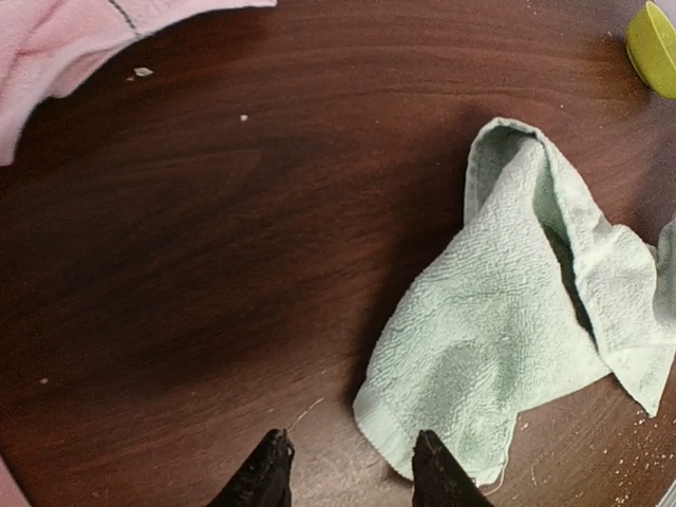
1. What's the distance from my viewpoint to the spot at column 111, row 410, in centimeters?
~11.6 centimeters
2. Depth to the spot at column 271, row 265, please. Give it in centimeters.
~14.0 centimeters
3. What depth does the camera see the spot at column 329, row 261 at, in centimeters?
~14.7 centimeters
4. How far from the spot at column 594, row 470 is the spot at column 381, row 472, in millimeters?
~193 millimeters
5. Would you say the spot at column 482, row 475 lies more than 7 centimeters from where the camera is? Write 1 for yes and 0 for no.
1
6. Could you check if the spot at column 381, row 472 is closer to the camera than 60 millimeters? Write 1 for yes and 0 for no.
0
